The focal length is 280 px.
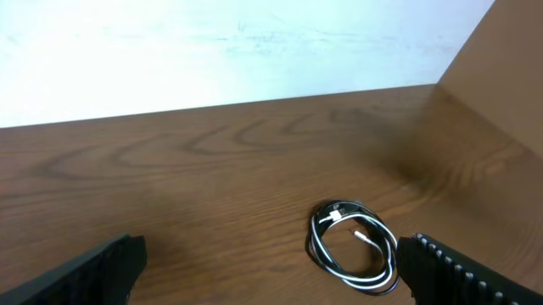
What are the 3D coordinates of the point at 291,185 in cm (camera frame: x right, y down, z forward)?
(2.9, 5.5, 46.0)

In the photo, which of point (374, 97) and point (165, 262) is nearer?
point (165, 262)

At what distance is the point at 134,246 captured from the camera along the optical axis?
0.307 ft

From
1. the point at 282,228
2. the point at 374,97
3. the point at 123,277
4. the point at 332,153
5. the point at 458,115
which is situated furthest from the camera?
the point at 458,115

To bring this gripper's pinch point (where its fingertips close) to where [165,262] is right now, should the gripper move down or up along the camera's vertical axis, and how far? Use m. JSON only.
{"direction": "down", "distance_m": 0.096}

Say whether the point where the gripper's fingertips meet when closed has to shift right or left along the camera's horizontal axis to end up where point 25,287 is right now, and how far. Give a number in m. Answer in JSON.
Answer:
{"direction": "left", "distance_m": 0.053}

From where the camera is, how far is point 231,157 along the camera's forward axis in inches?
18.60

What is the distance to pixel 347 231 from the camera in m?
0.42

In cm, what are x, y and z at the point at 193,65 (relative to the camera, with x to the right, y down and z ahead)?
(-13.8, -15.1, 47.5)

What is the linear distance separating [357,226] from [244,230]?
0.18 m

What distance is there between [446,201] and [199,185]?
1.514 ft

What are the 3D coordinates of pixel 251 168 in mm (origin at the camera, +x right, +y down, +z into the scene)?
(-37, 26, 466)

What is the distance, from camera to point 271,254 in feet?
1.20

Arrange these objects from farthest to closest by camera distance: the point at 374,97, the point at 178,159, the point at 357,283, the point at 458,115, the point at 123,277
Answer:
1. the point at 458,115
2. the point at 374,97
3. the point at 178,159
4. the point at 357,283
5. the point at 123,277

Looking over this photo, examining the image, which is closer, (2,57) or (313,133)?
(2,57)

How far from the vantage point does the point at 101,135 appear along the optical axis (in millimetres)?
437

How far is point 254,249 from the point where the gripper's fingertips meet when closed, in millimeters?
286

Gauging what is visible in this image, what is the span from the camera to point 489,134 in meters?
0.78

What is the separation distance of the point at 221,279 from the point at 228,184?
5.73 inches

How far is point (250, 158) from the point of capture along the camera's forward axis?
482 mm

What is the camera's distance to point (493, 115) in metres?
0.83

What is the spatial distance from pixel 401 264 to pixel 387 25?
0.67 meters

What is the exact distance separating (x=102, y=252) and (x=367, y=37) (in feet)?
2.24

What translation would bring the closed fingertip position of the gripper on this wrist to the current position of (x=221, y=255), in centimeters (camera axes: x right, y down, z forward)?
(-6.5, 9.7, 25.3)

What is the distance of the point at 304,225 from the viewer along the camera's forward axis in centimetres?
41.0

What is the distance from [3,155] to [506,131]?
1.15 metres

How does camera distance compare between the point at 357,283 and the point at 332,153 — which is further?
the point at 332,153
